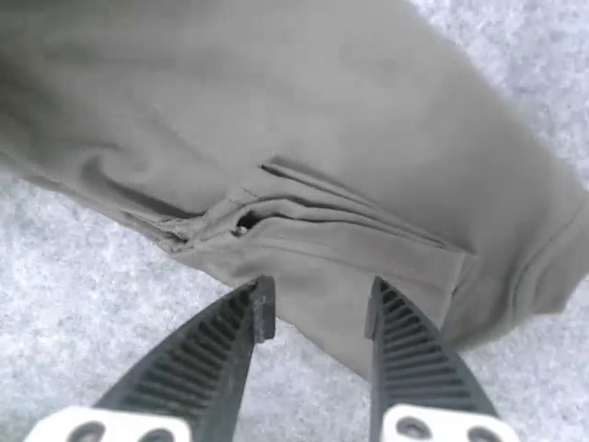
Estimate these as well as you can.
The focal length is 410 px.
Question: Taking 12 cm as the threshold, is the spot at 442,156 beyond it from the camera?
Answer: yes

